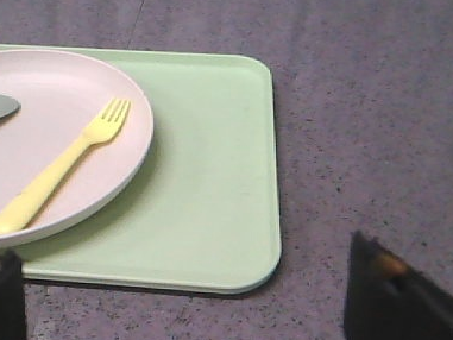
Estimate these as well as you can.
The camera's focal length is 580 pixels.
<question>Is the gap between the fingertips and the light green tray at (193, 226) smaller than 40 cm? (yes/no)</question>
<answer>yes</answer>
